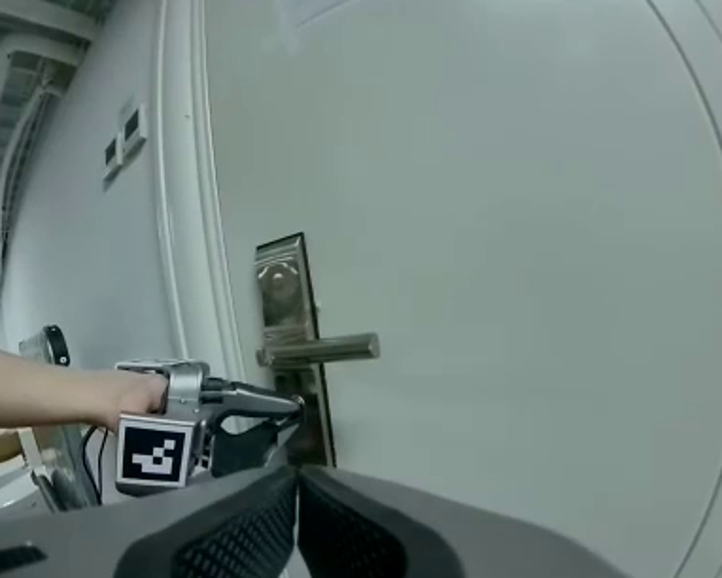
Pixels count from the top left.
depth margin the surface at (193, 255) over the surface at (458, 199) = 106mm.
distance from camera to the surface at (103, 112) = 527mm.
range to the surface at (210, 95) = 371mm.
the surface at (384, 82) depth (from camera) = 278mm.
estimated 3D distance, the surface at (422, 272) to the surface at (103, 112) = 918mm.
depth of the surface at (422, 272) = 273mm.
